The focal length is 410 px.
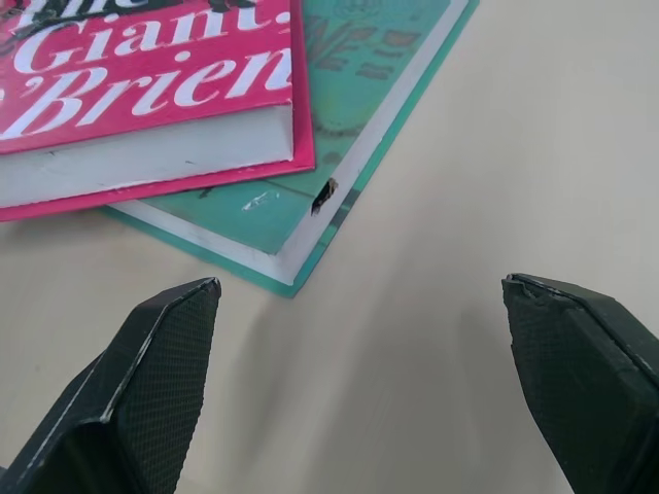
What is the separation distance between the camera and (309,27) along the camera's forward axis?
200mm

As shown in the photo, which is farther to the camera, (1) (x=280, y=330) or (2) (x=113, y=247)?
(2) (x=113, y=247)

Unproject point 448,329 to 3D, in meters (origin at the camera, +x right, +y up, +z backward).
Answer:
(0.039, -0.026, -0.128)

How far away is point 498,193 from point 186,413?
0.133 metres

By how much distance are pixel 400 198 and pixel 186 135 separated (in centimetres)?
8.3

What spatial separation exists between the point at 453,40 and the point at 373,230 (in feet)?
0.443

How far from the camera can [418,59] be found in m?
0.184

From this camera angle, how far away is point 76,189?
0.148 m

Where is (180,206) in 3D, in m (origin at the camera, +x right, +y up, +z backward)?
(-0.052, 0.015, -0.146)

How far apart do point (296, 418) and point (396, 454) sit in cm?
3.1

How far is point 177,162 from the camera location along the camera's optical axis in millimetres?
141

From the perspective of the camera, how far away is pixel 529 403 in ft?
0.277

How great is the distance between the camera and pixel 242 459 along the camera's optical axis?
115 mm

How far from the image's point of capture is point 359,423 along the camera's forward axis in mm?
117

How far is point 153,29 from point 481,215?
0.494 ft

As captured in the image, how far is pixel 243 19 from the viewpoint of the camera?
15.6 centimetres

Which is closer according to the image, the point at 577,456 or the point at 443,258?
the point at 577,456

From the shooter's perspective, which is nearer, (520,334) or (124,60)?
(520,334)

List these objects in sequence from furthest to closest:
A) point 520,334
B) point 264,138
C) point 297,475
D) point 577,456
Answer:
point 264,138
point 297,475
point 520,334
point 577,456

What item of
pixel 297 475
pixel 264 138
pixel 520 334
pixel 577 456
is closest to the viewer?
pixel 577 456

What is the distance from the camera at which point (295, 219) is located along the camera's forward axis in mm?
134

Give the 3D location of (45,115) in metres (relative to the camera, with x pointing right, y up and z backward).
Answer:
(-0.098, 0.046, -0.139)

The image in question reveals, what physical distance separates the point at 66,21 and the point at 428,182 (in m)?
0.177
